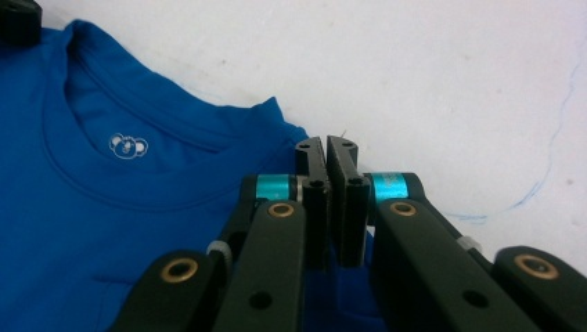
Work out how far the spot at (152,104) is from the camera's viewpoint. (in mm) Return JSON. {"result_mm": 140}
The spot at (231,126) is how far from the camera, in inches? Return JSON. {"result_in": 5.1}
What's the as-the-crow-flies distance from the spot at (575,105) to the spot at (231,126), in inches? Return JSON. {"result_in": 5.8}
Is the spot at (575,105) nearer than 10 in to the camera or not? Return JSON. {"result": true}
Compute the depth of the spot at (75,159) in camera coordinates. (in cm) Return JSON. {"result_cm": 13.1}
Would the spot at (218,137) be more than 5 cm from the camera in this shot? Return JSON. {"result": true}
